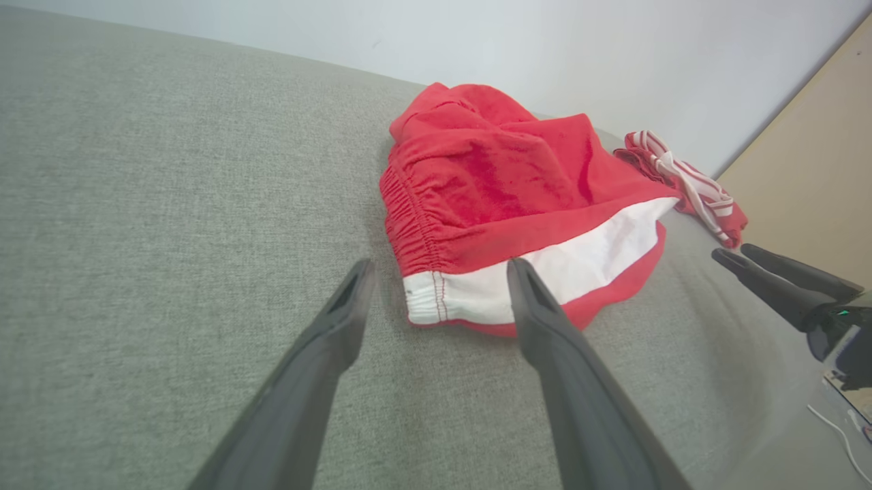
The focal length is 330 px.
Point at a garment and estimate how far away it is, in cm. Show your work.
Position in the image: (706, 203)
Opposite edges: (624, 138), (741, 231)
Span in the image = √((741 − 624)² + (231 − 138)²) = 149 px
Real span ≈ 18.0 cm
Distance = focal length × real span ÷ span in the image = 330 × 18.0 ÷ 149 = 39.9 cm
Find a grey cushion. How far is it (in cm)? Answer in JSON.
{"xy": [195, 148], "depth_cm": 17.9}
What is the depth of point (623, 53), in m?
0.687
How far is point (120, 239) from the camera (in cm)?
13.4
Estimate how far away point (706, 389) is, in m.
0.222
